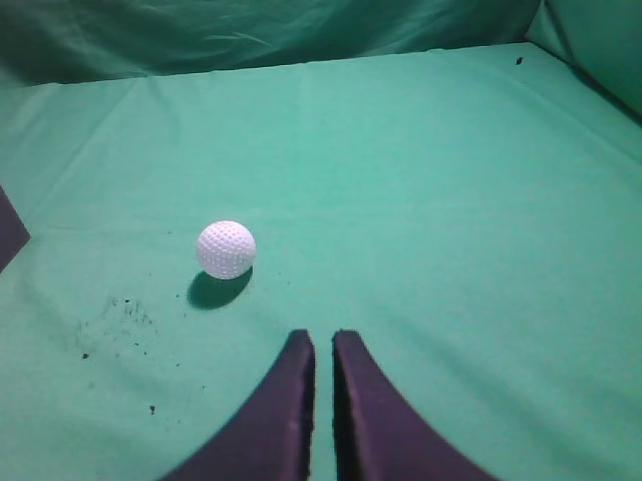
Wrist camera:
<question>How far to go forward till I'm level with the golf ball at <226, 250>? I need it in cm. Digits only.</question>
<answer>19.0</answer>
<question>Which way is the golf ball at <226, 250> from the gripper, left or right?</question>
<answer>left</answer>
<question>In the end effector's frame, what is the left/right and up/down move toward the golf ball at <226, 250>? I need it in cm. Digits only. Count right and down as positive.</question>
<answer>[-5.8, 7.8]</answer>
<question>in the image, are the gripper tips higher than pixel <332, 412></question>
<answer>yes</answer>
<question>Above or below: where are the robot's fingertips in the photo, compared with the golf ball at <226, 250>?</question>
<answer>below</answer>
